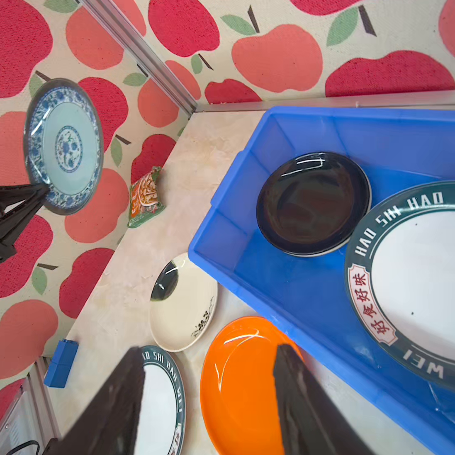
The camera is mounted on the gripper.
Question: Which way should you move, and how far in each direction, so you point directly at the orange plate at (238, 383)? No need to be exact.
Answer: Correction is 42 millimetres to the right and 268 millimetres down.

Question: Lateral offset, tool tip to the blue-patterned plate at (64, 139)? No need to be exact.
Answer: Maybe 181 millimetres to the left.

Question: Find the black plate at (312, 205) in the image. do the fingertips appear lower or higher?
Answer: In the image, the fingertips appear lower than the black plate at (312, 205).

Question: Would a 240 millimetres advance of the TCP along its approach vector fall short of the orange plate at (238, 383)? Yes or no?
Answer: no

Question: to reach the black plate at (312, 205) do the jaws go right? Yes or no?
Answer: yes

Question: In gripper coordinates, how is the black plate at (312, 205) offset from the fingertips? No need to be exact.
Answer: The hand-frame displacement from the fingertips to the black plate at (312, 205) is 149 millimetres to the right, 89 millimetres down and 277 millimetres forward.

